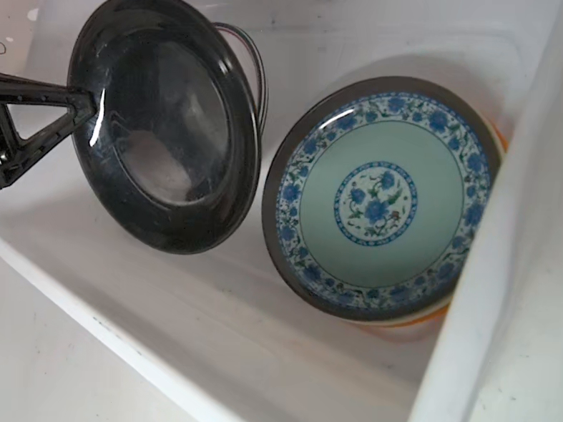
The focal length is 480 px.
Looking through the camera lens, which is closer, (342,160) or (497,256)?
(497,256)

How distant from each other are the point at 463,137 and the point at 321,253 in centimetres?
10.9

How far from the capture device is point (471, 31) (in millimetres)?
357

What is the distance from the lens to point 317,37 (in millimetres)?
423

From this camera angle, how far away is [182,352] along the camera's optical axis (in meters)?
0.268

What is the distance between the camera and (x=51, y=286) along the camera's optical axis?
0.314 m

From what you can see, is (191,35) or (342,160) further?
(342,160)

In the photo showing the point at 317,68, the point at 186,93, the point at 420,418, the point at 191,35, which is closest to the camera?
the point at 420,418

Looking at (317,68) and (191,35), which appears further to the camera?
(317,68)

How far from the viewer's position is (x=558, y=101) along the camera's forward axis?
7.40 inches

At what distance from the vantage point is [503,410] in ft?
0.989

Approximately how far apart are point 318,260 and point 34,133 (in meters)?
0.230

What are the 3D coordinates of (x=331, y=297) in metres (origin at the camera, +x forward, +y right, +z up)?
(0.340, 0.030, -0.056)

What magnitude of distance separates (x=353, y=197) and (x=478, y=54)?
0.112 metres

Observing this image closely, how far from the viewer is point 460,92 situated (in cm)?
35.2

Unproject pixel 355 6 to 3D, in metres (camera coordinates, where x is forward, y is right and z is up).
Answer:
(0.408, 0.051, 0.148)

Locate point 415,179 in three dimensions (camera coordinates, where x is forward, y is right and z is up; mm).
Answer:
(339, 80, 18)

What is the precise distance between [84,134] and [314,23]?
0.698 ft

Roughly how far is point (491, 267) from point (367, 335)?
0.576 ft

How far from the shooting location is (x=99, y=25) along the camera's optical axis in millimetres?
289

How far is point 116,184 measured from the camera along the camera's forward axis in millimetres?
330

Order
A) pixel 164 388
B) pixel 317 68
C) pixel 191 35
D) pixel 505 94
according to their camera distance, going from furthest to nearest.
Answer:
1. pixel 317 68
2. pixel 505 94
3. pixel 191 35
4. pixel 164 388

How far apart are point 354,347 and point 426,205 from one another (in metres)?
0.100
